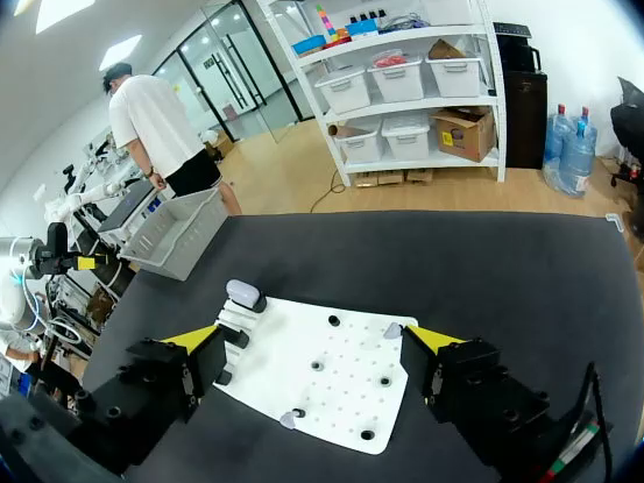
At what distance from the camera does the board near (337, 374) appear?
~24.5 centimetres
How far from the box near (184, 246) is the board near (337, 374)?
~41.7 centimetres
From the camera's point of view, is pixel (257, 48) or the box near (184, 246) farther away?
pixel (257, 48)
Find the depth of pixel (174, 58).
~271.7 centimetres
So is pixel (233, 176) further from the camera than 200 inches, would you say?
no
